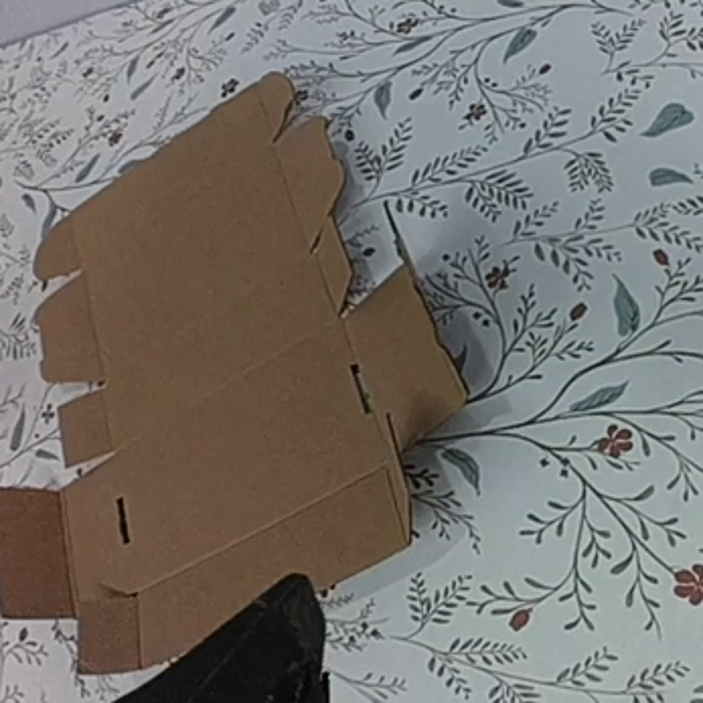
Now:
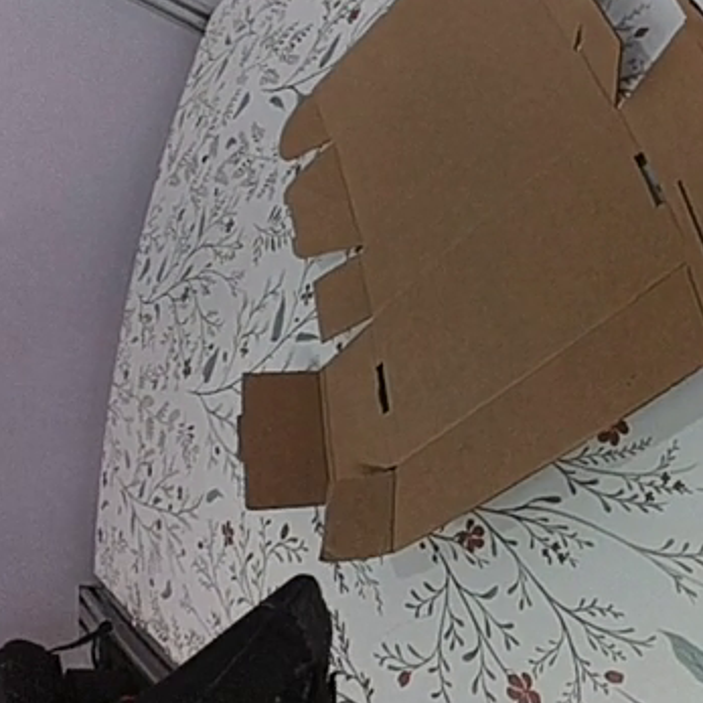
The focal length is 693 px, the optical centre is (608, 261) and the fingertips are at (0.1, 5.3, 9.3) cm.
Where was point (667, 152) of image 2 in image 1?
[377, 370]
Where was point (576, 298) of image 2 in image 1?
[296, 477]
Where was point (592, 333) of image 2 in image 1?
[308, 509]
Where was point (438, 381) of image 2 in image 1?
[175, 524]
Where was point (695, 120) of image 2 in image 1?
[402, 350]
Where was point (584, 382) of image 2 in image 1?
[301, 549]
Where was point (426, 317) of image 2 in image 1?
[164, 464]
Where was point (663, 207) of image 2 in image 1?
[370, 416]
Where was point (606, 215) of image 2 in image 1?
[324, 411]
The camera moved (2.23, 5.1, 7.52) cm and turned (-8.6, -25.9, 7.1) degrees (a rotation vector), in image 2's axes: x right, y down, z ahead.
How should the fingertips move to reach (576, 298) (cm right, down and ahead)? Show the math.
In image 1: (296, 477)
Lens distortion: too large to triangulate
Depth by eye ≈ 28.3 cm
Right of the camera = (x − centre x) × depth ÷ focal length = (576 − 608) × 28.3 ÷ 693 = -1.3 cm
Down from the camera = (y − centre y) × depth ÷ focal length = (298 − 261) × 28.3 ÷ 693 = 1.5 cm
From the fingertips = (right, down, depth) − fingertips = (-1.3, 1.5, 28.3) − (0.1, 5.3, 9.3) = (-1.4, -3.8, 19.0) cm
Between the fingers? no
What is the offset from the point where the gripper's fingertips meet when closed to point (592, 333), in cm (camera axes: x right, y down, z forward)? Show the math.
In image 1: (308, 509)
Lens distortion: too large to triangulate
Depth by eye ≈ 26.9 cm
Right of the camera = (x − centre x) × depth ÷ focal length = (592 − 608) × 26.9 ÷ 693 = -0.6 cm
Down from the camera = (y − centre y) × depth ÷ focal length = (333 − 261) × 26.9 ÷ 693 = 2.8 cm
From the fingertips = (right, down, depth) − fingertips = (-0.6, 2.8, 26.9) − (0.1, 5.3, 9.3) = (-0.7, -2.5, 17.6) cm
Between the fingers? no
